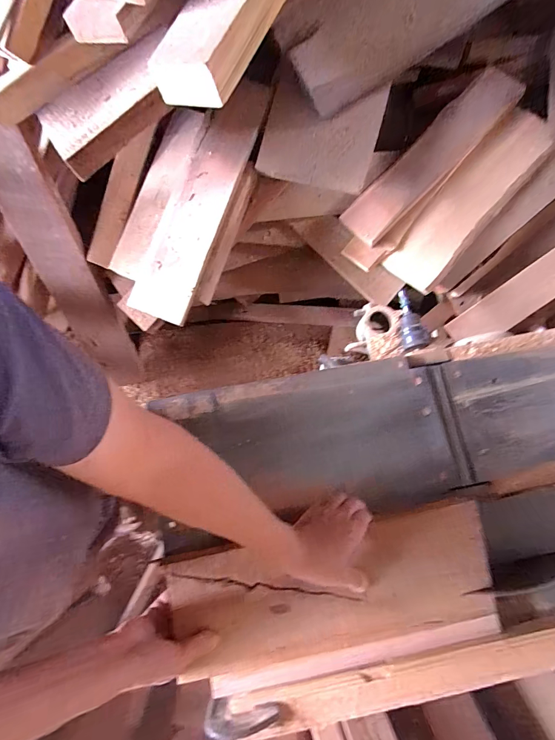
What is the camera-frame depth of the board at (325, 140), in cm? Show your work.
Edge pixels: (266, 126), (395, 157)
True span across the line of sight: about 33.4 cm
Span in pixels = sqrt((395 - 266)^2 + (157 - 126)^2) = 133 px
Focal length: about 350 px
Depth = focal length * true span / span in pixels = 350 * 33.4 / 133 = 87.9 cm
